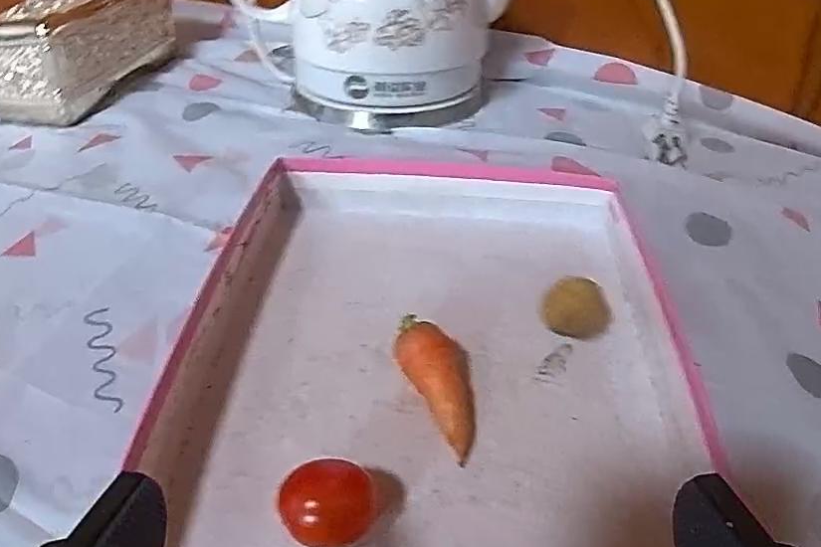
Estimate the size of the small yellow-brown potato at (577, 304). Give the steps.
Real size ≈ 2.7 cm
Endpoints: (569, 338), (584, 278)
Size in pixels = sqrt((584 - 569)^2 + (338 - 278)^2) = 62 px
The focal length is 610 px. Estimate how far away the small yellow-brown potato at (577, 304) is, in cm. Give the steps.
Distance = focal length * real size / size in pixels = 610 * 2.7 / 62 = 26.6 cm
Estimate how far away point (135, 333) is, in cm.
25.8
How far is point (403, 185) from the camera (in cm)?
32.8
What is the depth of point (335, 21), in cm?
38.2
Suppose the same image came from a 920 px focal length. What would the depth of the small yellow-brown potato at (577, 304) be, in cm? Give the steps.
Distance = focal length * real size / size in pixels = 920 * 2.7 / 62 = 40.1 cm
